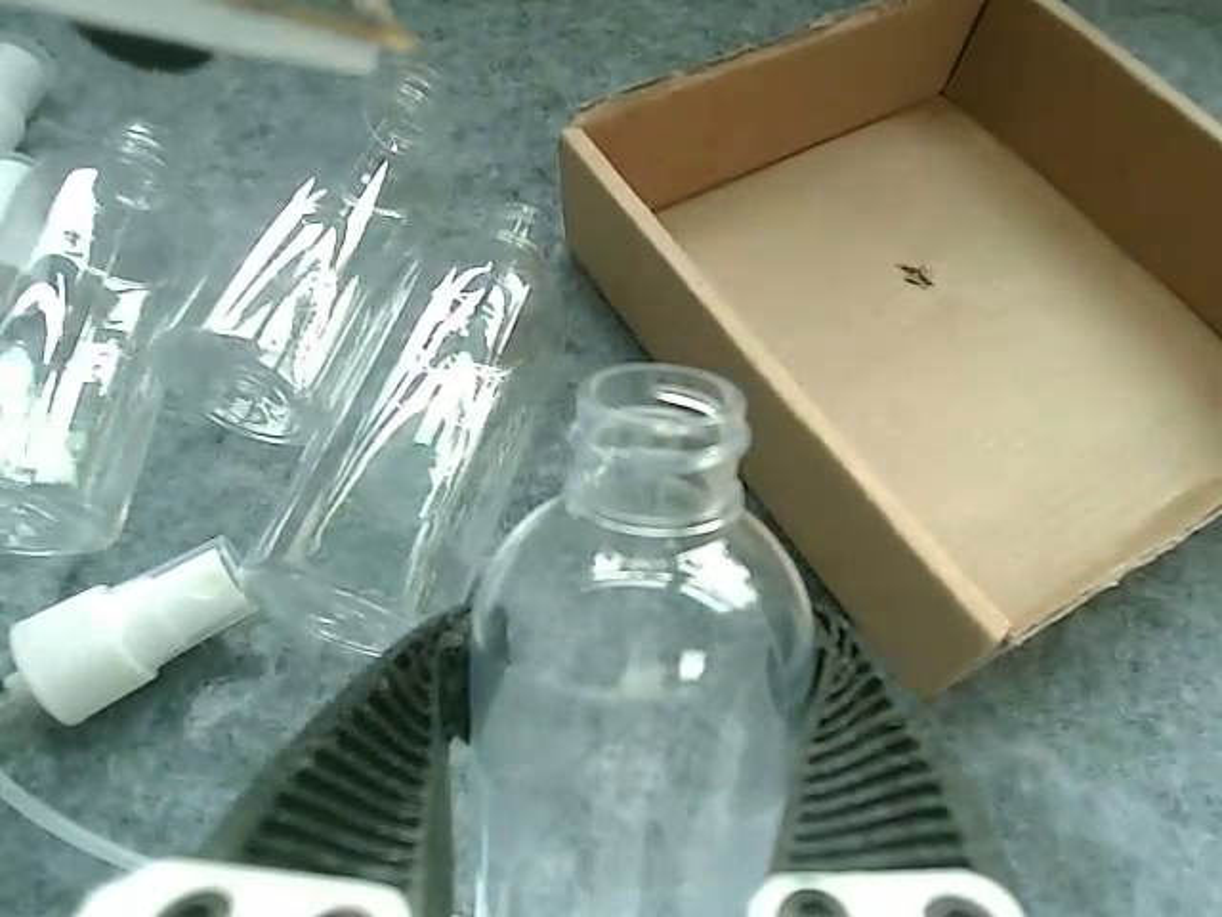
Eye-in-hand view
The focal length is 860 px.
distance from the cardboard box located at column 923, row 218 to the bottle located at column 375, row 543 is roughly 0.183 metres
The real width of the bottle located at column 375, row 543 is roughly 0.046 metres.
